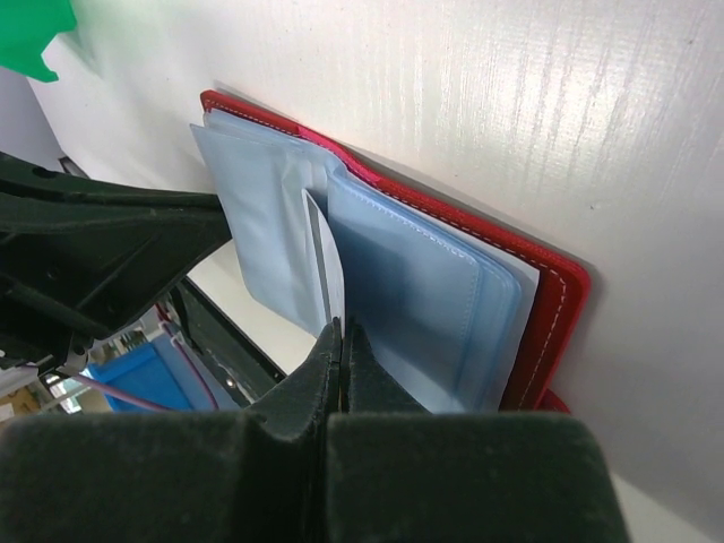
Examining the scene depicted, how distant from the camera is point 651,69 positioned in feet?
0.221

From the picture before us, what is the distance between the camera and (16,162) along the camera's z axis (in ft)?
0.604

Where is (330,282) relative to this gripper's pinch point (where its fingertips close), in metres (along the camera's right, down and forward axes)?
(-0.006, -0.017, 0.011)

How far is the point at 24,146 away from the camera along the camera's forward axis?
62.0 centimetres

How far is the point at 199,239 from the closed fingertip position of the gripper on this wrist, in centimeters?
9.8

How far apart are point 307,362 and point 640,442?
7.9 cm

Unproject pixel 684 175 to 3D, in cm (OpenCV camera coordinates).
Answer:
(5.1, -1.6, 7.0)

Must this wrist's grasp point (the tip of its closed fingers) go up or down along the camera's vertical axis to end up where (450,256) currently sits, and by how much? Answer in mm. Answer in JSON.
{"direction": "up", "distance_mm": 24}

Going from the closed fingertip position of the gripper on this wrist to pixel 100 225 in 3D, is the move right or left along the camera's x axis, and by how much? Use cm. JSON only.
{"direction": "left", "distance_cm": 10.2}

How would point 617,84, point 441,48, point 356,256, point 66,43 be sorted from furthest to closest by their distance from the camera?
point 66,43
point 356,256
point 441,48
point 617,84

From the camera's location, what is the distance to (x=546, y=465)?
31 millimetres

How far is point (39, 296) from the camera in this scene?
0.184m

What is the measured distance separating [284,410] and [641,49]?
0.269 ft

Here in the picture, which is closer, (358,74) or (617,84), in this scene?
(617,84)

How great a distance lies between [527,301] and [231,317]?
26.5 centimetres

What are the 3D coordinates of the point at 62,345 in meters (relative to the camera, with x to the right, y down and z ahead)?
(-0.137, 0.032, 0.198)

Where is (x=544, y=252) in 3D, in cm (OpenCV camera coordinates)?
(3.8, -0.5, 9.5)

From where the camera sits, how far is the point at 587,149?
3.15 inches

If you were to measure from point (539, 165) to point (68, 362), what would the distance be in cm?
20.7

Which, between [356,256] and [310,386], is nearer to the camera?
[310,386]

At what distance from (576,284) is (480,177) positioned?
0.031 m

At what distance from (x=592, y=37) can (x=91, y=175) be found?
22.65 inches

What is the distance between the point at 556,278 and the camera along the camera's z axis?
0.308ft

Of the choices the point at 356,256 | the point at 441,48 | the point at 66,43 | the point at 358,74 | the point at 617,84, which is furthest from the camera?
the point at 66,43

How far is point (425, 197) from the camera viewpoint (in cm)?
11.4

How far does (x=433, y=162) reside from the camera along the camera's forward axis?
0.358 ft

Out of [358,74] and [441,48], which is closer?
[441,48]
